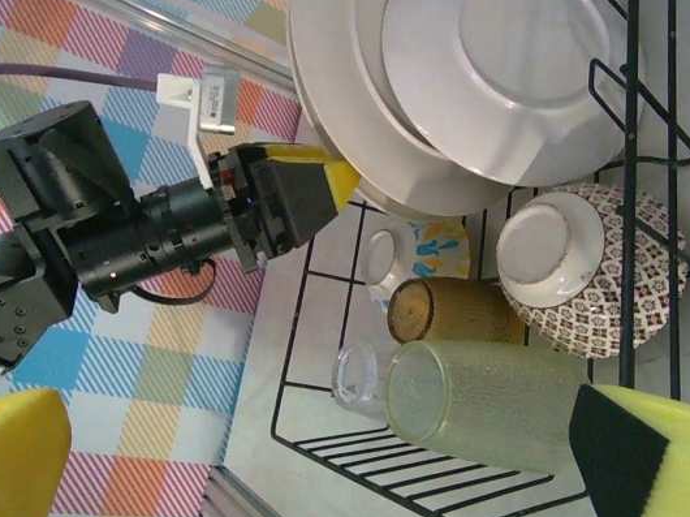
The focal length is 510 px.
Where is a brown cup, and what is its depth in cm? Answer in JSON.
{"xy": [431, 309], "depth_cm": 35.3}
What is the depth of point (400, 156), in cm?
35.2
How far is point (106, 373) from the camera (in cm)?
81.2
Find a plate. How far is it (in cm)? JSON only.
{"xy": [487, 61], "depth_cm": 33.5}
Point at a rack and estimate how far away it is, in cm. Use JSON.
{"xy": [516, 491], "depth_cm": 34.6}
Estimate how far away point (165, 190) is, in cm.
34.2
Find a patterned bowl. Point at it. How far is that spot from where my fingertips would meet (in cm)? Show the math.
Where the fingertips would meet: pixel (319, 413), depth ~ 9.3 cm
Patterned bowl: pixel (402, 251), depth ~ 44.3 cm
Ahead = object depth - fingertip depth = 44.3 - 9.3 = 35.0 cm
Right of the fingertips ~ 7.8 cm
Down from the fingertips ~ -0.8 cm
Straight-line distance = sqrt(ahead**2 + right**2 + down**2) = sqrt(35.0**2 + 7.8**2 + (-0.8)**2) = 35.9 cm
